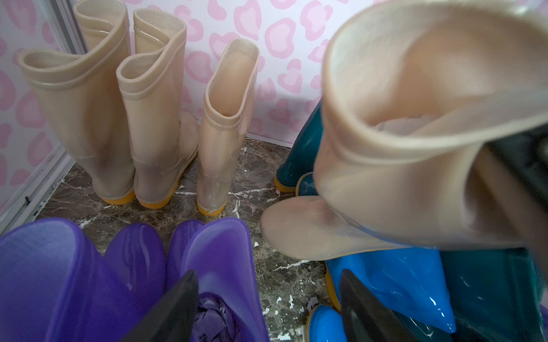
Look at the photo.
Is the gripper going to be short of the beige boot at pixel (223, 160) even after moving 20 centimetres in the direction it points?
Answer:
Nope.
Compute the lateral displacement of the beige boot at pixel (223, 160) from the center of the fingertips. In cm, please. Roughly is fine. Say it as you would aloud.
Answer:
Six centimetres to the left.
